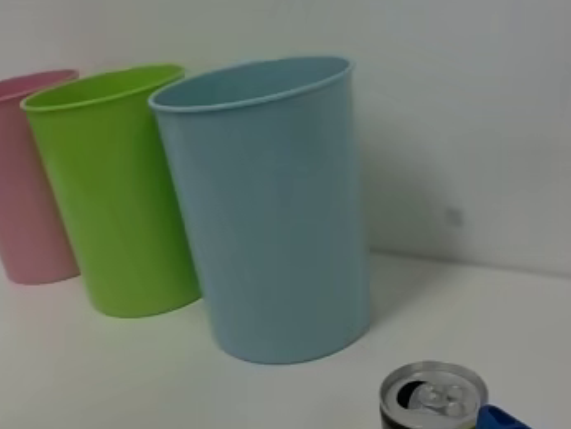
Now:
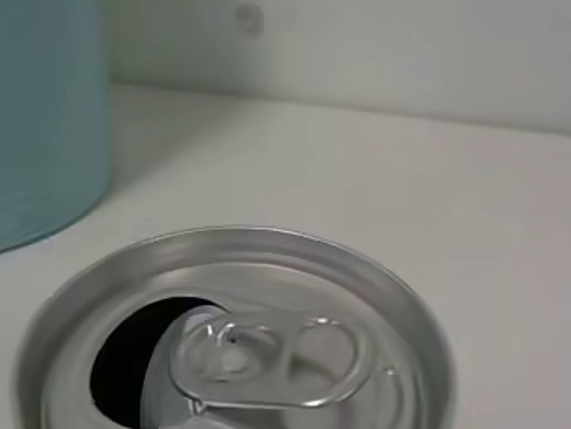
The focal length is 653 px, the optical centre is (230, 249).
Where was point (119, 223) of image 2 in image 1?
[378, 346]
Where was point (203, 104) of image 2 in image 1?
[430, 269]
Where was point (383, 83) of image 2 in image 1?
[550, 257]
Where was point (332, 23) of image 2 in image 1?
[512, 221]
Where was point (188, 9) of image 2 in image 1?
[420, 211]
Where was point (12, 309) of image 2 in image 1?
[326, 388]
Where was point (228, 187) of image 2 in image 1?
[441, 326]
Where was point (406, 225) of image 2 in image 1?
[548, 353]
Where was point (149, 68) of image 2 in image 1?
[395, 244]
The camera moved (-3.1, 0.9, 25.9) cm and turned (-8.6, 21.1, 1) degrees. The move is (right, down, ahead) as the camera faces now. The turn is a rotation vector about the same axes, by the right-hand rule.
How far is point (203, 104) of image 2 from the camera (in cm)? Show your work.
Same point in image 1: (430, 269)
Lens distortion: small
With the camera's turn undone = (430, 269) rotated by (8.6, -21.1, -1) degrees = (183, 169)
Parallax in y = 169 - 104 = 65 px
Pixels from centre = 169 - 249 = -80 px
Depth = (focal length × move down - pixels from centre × move ahead) / parallax = (653 × 0.9 - (-80) × 25.9) / 65 = (587.7 - (-2072)) / 65 = 2659.7 / 65 = 40.9 cm
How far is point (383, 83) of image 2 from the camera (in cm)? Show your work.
Same point in image 1: (550, 257)
Lens distortion: small
With the camera's turn undone = (550, 257) rotated by (8.6, -21.1, -1) degrees = (288, 158)
Parallax in x = 288 - 383 = -95 px
Pixels from centre = 288 - 230 = 58 px
Depth = (focal length × move right - pixels from centre × move ahead) / parallax = (653 × (-3.1) - 58 × 25.9) / (-95) = (-2024.3 - 1502.2) / (-95) = -3526.5 / (-95) = 37.1 cm
